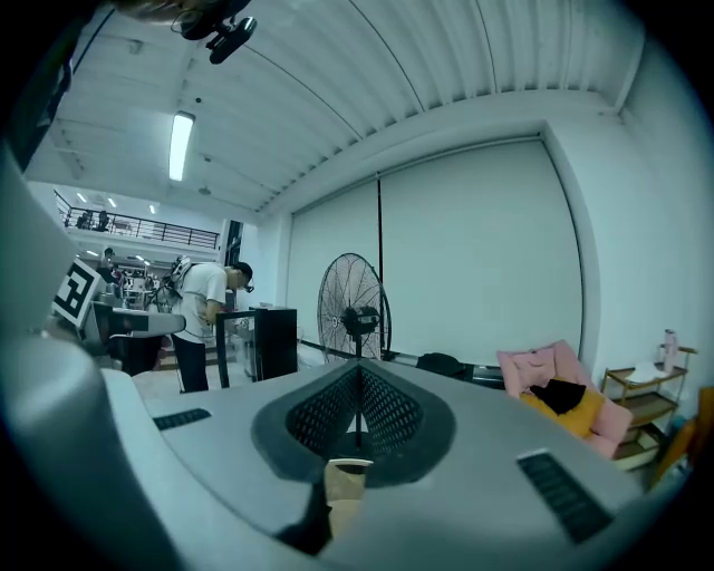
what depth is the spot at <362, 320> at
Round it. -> ~0.99 metres
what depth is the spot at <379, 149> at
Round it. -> ~1.69 metres
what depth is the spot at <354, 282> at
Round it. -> ~1.04 metres
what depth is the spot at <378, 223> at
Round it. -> ~1.97 metres
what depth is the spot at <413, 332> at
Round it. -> ~1.57 metres
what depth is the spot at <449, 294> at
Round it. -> ~1.41 metres
